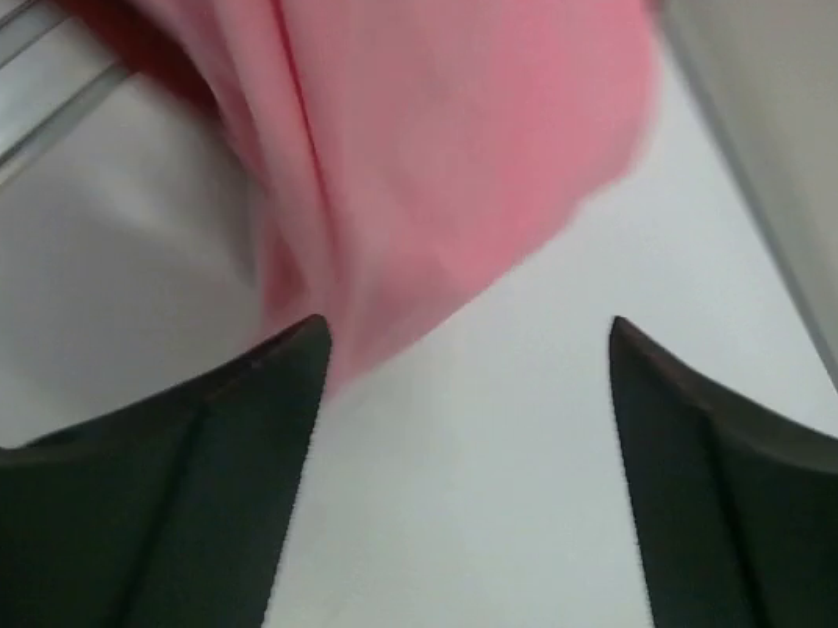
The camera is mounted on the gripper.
Under 20 cm from my fingertips to the red shirt near (118, 10)?
[1] Yes
[2] No

1

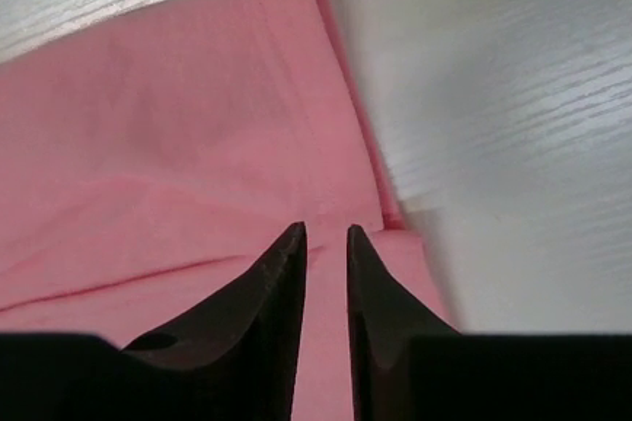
Under 20 cm from my fingertips to the hem near (322, 95)?
[1] No
[2] Yes

2

